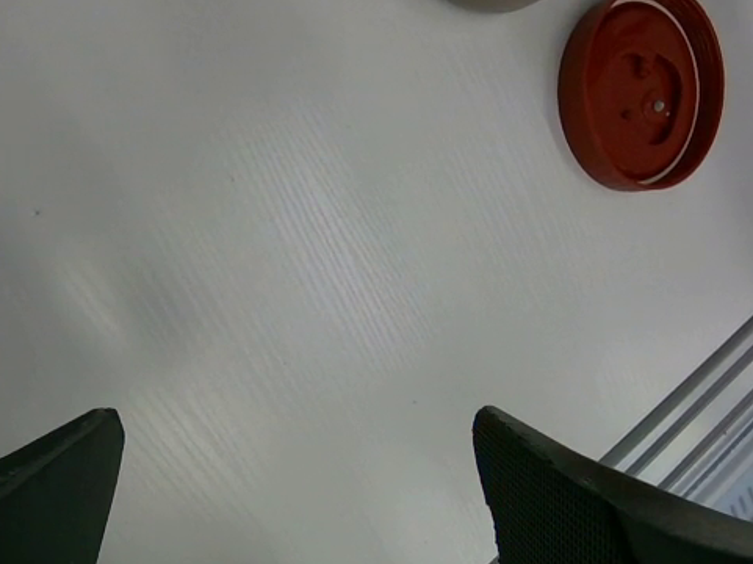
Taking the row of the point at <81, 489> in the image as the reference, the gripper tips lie above it.
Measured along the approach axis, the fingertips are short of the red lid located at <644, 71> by 28.0 cm.
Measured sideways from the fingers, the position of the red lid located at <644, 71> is 21.0 cm right.
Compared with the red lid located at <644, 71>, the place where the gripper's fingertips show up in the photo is lower.
